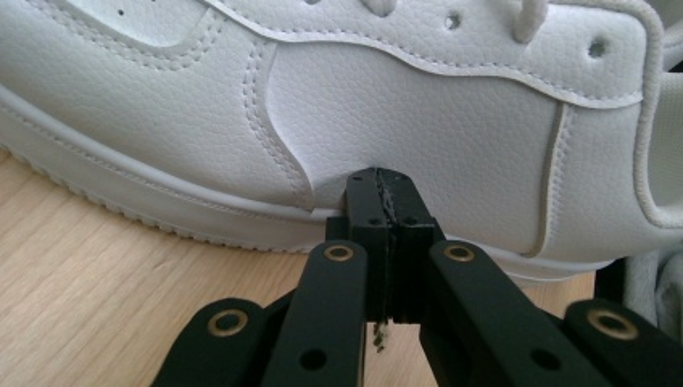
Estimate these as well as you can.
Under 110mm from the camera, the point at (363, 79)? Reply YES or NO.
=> YES
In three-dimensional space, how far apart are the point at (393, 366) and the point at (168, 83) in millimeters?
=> 118
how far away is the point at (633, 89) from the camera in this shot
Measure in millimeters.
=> 87
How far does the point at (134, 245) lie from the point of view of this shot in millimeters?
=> 109
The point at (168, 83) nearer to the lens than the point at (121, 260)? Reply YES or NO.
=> YES
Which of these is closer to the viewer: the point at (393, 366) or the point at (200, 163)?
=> point at (200, 163)
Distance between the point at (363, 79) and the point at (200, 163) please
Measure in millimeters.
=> 46
